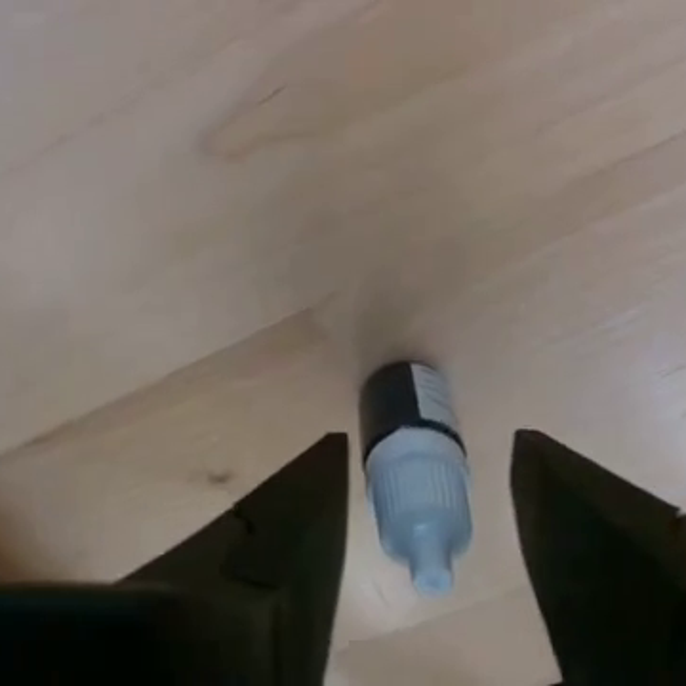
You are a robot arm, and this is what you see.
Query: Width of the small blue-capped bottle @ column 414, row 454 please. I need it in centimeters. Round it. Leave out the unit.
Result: 2
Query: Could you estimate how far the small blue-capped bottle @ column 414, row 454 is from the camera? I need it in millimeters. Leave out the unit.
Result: 109
